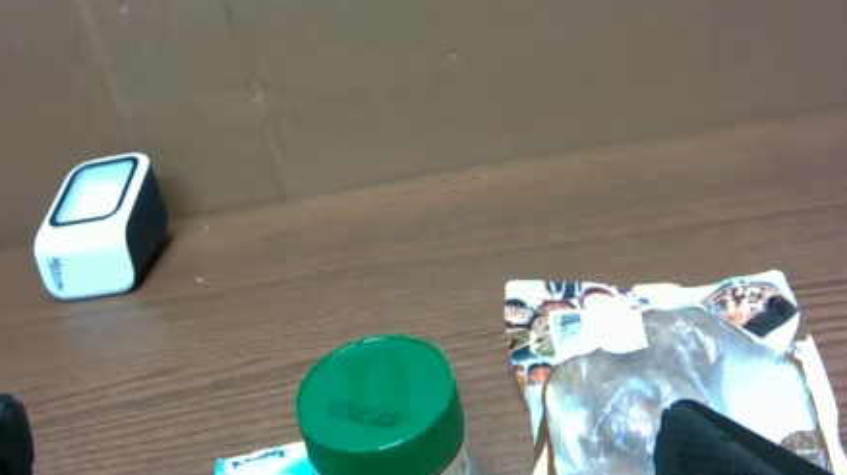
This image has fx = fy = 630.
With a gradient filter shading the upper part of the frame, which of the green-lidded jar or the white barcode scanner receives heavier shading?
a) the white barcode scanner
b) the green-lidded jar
a) the white barcode scanner
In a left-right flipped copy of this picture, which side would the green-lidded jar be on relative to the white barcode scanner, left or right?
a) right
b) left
b) left
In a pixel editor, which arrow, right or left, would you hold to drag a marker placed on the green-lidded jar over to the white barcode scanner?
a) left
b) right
a) left
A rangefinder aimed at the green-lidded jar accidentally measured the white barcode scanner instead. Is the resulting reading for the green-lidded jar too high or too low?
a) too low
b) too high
b) too high
